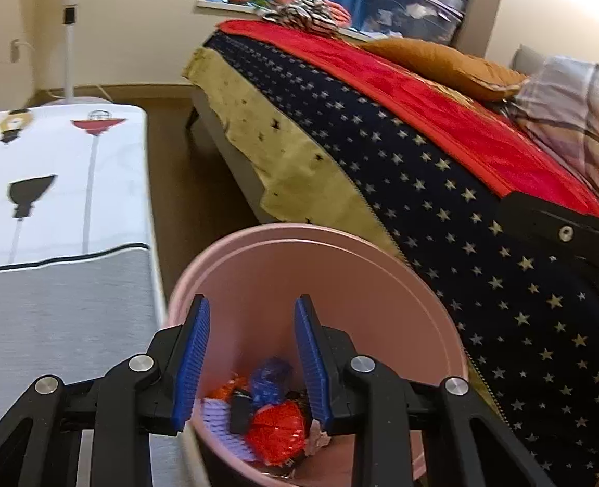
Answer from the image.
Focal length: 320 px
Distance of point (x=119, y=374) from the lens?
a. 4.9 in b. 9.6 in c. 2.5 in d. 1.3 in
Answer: c.
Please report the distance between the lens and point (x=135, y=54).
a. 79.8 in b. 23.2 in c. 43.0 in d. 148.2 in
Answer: c.
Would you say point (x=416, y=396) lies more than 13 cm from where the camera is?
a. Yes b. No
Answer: b.
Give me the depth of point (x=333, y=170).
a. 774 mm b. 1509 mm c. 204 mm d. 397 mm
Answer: d.
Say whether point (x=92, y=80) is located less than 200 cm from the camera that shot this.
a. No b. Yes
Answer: b.
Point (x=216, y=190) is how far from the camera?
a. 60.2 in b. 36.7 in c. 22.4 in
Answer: b.
